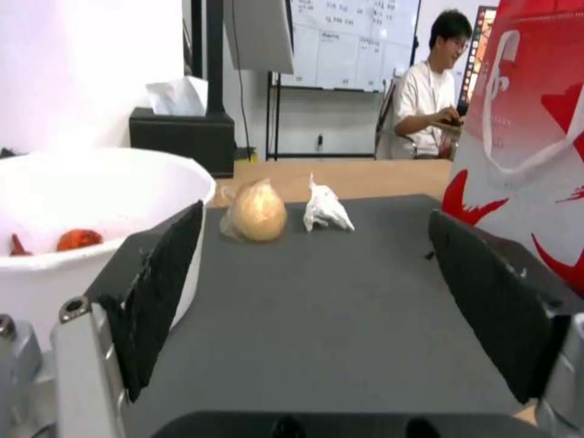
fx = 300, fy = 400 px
[INFO] pixel (x=188, y=386)/pixel (x=179, y=243) closer to camera: pixel (x=179, y=243)
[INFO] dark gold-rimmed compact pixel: no dark gold-rimmed compact in view
[INFO] the bowl at pixel (x=73, y=200) observed depth: 35.2 centimeters
